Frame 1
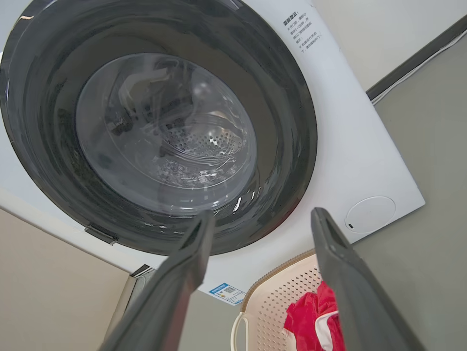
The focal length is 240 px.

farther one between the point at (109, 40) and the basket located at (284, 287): The basket located at (284, 287).
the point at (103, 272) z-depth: 128.8 cm.
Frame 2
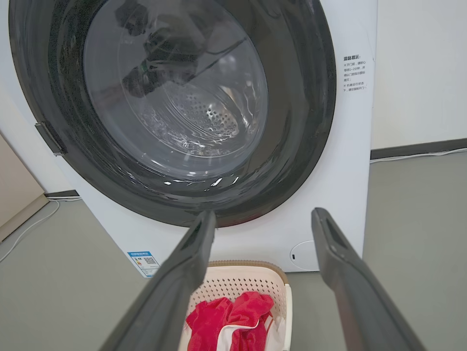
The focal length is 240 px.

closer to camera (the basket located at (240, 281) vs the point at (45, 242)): The basket located at (240, 281).
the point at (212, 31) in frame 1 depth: 29.9 cm.
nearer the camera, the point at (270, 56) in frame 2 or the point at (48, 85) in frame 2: The point at (270, 56) in frame 2.
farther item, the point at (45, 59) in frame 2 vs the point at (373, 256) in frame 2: The point at (373, 256) in frame 2.
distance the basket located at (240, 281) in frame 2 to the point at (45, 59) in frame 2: 52.6 cm.
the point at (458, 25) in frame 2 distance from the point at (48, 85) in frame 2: 97.5 cm.
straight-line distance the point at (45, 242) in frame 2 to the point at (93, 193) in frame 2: 74.1 cm.
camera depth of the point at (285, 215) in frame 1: 47.2 cm.
